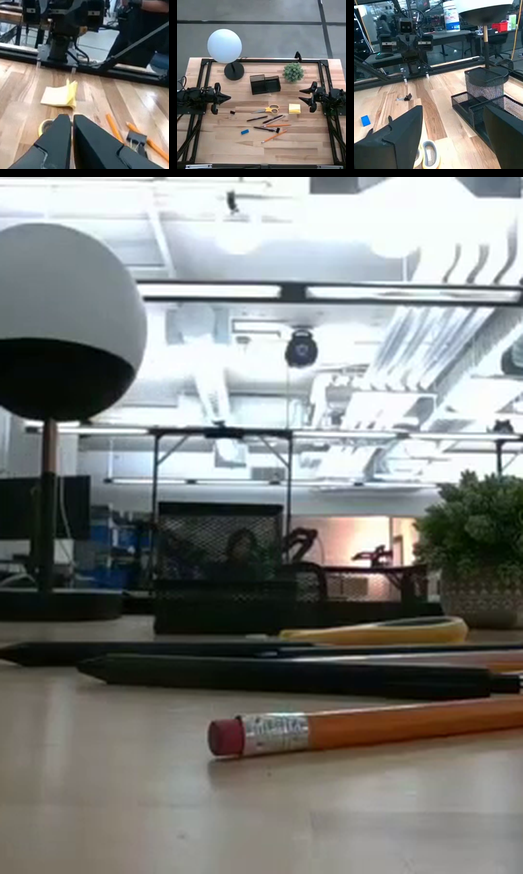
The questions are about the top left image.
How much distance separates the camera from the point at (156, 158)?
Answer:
431mm or so.
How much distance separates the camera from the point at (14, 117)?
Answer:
448mm or so.
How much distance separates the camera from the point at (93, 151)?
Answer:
73mm or so.
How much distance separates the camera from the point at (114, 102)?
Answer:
617mm or so.
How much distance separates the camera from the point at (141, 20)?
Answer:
1910mm or so.
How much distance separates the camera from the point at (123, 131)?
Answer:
494mm or so.
